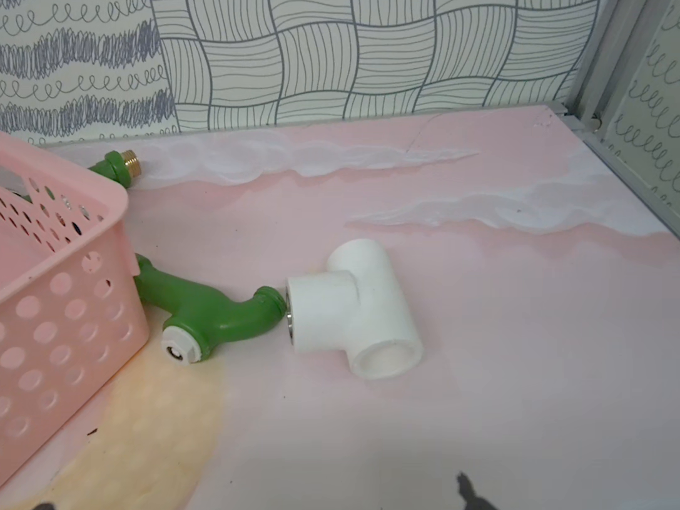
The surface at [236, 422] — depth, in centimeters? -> I'd estimate 19.4 cm.
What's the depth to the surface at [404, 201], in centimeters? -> It's about 33.2 cm away.
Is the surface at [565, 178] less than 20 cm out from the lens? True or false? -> False.
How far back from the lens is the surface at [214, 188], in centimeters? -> About 33.8 cm from the camera.
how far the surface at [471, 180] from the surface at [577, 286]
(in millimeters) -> Close to 112 mm.
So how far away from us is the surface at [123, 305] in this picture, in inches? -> About 7.6 in from the camera.
